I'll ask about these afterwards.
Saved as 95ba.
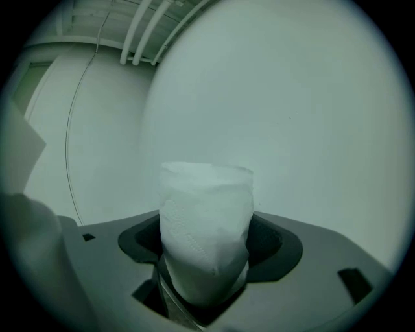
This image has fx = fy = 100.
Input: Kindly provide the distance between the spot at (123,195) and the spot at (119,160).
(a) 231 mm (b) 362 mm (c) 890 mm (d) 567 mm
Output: b
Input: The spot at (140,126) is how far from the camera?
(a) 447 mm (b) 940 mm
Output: b
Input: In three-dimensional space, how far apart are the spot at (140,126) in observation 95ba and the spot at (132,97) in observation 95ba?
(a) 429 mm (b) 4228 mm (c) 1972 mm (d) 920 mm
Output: a
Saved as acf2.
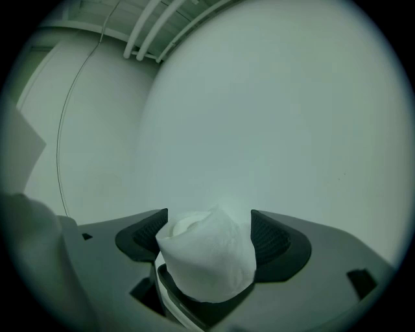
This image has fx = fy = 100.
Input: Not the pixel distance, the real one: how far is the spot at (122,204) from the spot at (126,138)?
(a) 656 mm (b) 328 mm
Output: a
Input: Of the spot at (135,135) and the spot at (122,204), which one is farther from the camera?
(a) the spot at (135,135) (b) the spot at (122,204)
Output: a
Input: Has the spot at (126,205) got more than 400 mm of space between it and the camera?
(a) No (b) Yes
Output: b
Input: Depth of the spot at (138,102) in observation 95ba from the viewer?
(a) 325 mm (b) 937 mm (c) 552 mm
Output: b
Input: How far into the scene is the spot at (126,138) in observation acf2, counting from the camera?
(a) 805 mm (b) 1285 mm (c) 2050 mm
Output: a
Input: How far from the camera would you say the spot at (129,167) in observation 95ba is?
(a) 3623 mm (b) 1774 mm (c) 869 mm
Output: c
